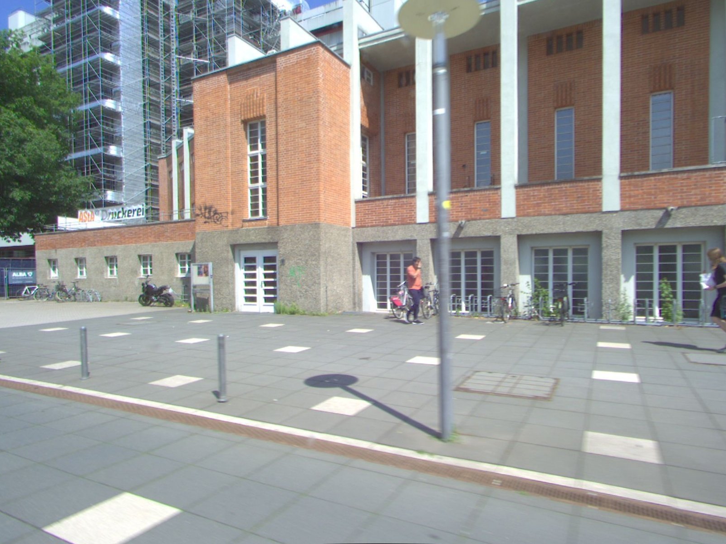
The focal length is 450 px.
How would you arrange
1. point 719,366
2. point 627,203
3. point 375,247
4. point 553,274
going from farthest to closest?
point 375,247, point 553,274, point 627,203, point 719,366

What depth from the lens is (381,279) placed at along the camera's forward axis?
1879 cm

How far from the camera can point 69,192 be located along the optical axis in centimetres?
3591

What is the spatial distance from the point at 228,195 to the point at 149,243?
30.7 feet

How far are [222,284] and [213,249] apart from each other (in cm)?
145

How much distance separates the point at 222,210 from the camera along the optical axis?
17.5 m

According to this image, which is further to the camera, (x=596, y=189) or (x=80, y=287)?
(x=80, y=287)

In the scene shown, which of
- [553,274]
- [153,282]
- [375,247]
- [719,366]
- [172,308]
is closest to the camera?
[719,366]

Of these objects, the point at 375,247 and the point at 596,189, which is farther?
the point at 375,247

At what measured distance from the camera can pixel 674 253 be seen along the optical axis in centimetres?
1270

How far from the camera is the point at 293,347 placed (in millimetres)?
9547

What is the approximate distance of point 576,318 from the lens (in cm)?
1398

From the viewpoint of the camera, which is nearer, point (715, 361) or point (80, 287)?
point (715, 361)

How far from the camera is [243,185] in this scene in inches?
678

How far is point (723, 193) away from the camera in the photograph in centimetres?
1148

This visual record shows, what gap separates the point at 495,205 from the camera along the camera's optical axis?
47.4 feet

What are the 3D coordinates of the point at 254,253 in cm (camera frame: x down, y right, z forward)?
(-67, -412, 1720)

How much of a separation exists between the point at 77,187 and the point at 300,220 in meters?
27.8

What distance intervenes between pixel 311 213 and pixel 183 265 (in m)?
11.2

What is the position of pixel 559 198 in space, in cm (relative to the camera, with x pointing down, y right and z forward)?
(-216, 602, 1346)

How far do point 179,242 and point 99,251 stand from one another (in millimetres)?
6648

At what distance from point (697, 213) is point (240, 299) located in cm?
1517

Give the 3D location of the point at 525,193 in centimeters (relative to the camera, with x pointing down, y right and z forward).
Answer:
(-239, 514, 1398)
